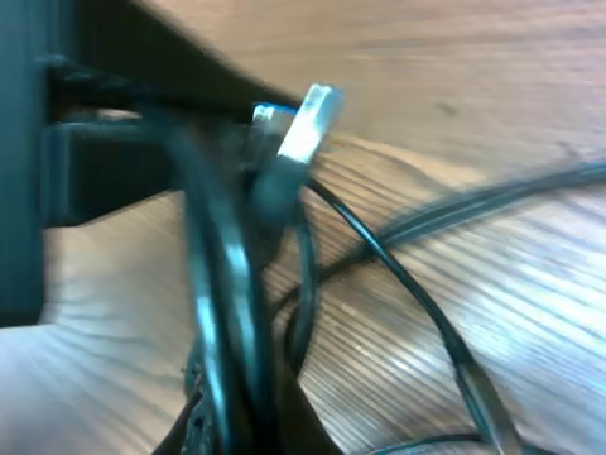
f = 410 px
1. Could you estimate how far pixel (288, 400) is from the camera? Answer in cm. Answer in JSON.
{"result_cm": 6.9}
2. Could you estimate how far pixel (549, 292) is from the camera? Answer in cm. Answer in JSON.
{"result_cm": 16.5}
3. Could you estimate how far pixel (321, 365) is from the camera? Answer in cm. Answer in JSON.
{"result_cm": 19.4}
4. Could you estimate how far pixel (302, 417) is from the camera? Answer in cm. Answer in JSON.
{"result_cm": 6.4}
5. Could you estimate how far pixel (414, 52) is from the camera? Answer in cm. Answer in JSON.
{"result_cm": 23.1}
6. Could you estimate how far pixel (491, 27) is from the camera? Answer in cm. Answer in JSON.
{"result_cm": 21.5}
